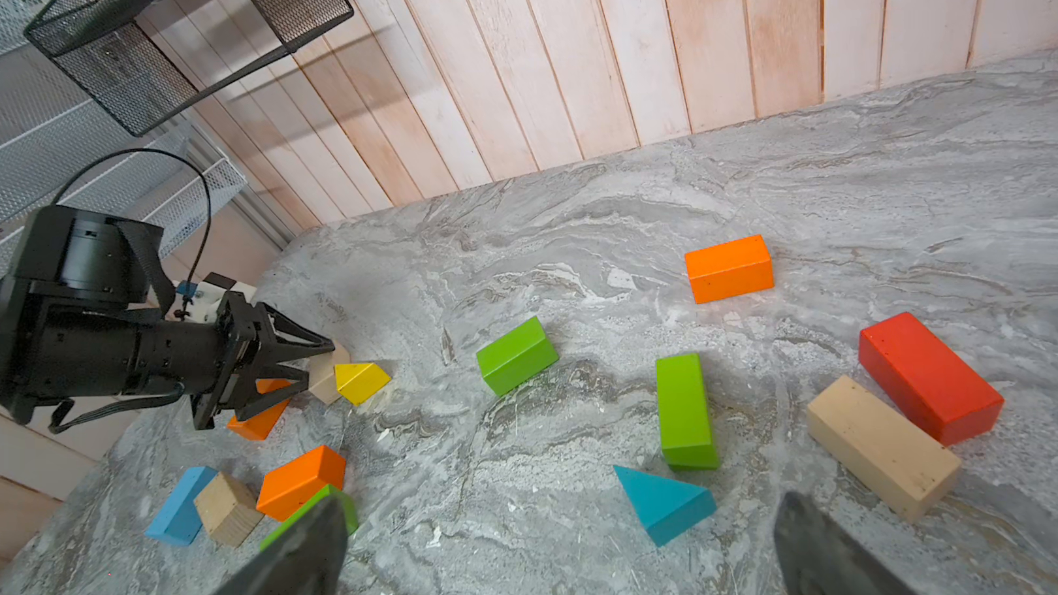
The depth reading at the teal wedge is 239 millimeters.
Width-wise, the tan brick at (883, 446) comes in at 37 millimeters.
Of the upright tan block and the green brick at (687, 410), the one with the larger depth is the upright tan block.
